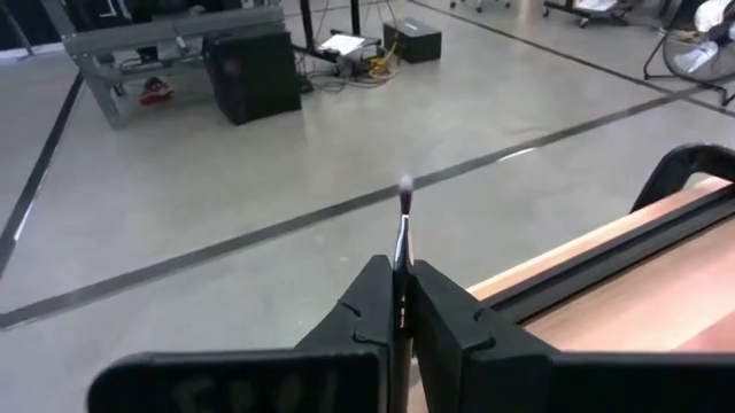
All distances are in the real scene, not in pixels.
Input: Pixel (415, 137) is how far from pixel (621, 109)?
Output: 1.27 m
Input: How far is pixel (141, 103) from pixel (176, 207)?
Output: 1.34 m
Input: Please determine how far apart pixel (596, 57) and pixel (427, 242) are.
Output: 2.42 m
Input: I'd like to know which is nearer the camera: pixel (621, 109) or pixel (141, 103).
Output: pixel (621, 109)
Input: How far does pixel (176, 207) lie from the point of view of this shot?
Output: 1.69 m
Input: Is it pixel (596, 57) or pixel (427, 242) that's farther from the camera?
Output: pixel (596, 57)
